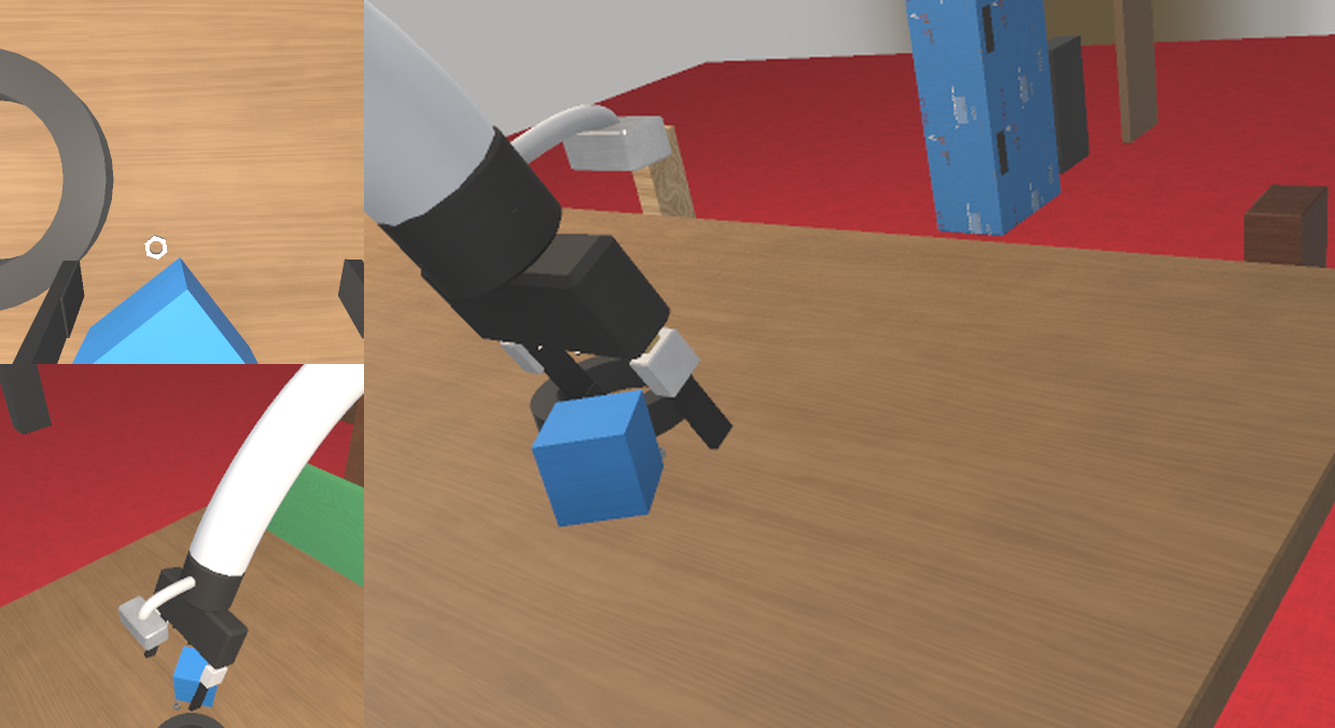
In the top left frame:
Operator: The point at column 306, row 148 — depth (millimetres)?
Robot: approximately 185 mm
Operator: Need depth of the nut located at column 152, row 253 from the camera. Give it in millimetres.
Robot: approximately 176 mm
Operator: For this image, determine the depth of the block located at column 166, row 339. Give it in millimetres.
Robot: approximately 127 mm
Operator: i need the depth for the point at column 339, row 256
Give it in millimetres.
Robot: approximately 186 mm
Operator: Estimate how far from the lens the point at column 51, row 190 is. Give it in millimetres.
Robot: approximately 179 mm
